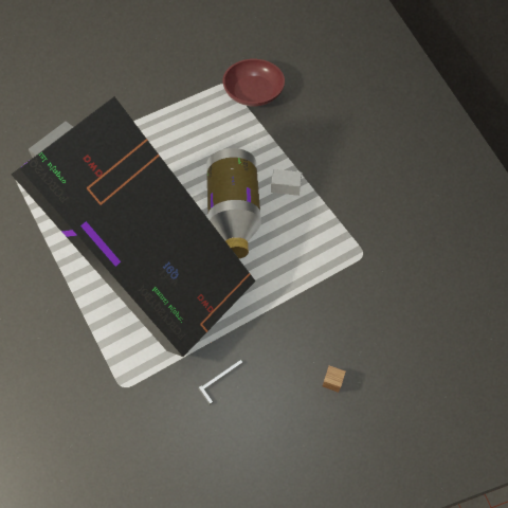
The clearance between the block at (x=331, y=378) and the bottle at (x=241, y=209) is 7 inches.
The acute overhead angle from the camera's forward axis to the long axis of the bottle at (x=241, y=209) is 3 deg.
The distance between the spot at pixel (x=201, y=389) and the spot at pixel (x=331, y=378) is 6 inches.
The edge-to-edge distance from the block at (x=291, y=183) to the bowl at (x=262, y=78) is 5 inches.
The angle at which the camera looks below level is 60 deg.
